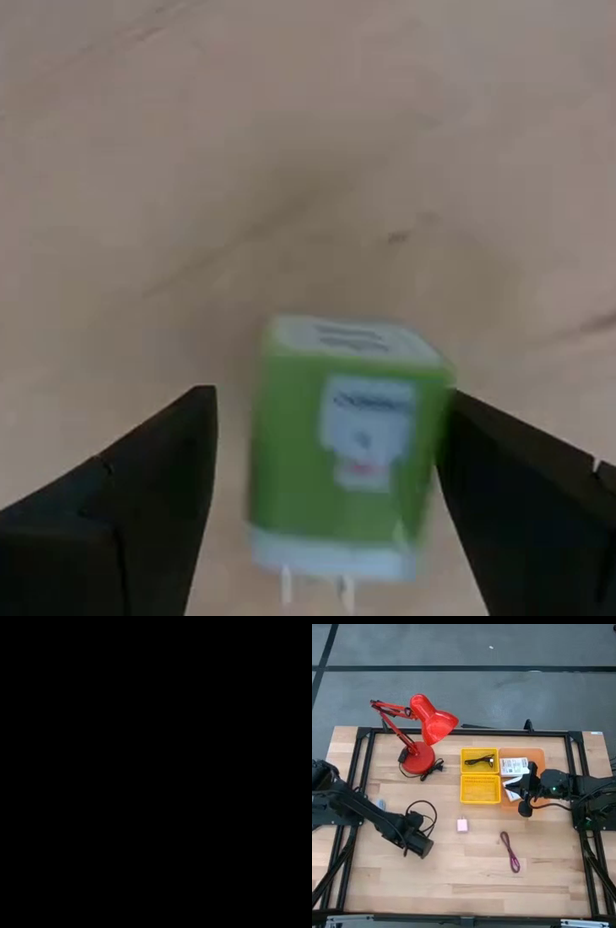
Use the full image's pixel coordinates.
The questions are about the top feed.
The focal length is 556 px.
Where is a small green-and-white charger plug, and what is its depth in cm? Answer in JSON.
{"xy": [346, 447], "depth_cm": 8.3}
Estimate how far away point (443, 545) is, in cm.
8.5
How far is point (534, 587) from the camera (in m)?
0.064
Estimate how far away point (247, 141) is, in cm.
10.1
